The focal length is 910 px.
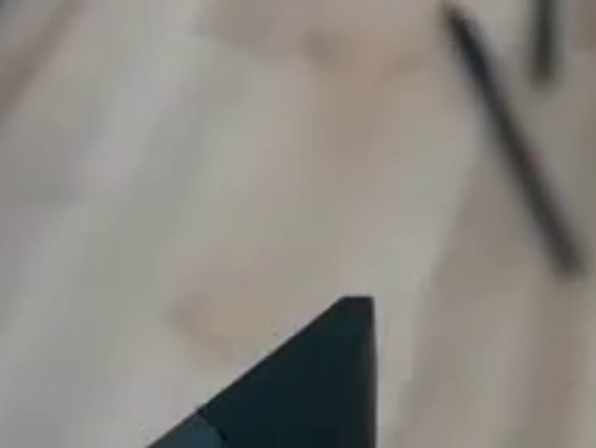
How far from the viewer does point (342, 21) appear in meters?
0.42

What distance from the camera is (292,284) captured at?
362 mm

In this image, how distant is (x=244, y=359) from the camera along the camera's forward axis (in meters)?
0.35

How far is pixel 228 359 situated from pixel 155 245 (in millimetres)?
53

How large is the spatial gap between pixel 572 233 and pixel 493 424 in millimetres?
95

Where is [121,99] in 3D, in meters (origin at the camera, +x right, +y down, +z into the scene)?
(-0.070, -0.051, 0.380)

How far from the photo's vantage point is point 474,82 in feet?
1.36

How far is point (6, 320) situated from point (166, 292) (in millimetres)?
56

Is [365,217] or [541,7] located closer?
[365,217]

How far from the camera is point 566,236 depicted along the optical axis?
1.280 ft

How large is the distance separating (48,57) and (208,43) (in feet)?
0.21

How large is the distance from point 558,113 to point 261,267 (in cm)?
16.3

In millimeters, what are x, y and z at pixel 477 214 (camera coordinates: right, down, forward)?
(78, -4, 388)

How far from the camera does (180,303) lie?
351 millimetres

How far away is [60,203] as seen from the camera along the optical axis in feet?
1.18

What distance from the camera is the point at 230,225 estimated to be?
0.37 m

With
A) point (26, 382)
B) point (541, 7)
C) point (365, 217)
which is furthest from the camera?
point (541, 7)

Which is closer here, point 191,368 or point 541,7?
point 191,368

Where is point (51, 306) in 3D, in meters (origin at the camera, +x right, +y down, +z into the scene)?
(-0.087, 0.029, 0.343)

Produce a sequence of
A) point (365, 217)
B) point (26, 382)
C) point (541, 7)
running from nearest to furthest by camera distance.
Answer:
1. point (26, 382)
2. point (365, 217)
3. point (541, 7)

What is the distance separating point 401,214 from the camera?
38.2 cm

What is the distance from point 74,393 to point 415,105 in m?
0.19
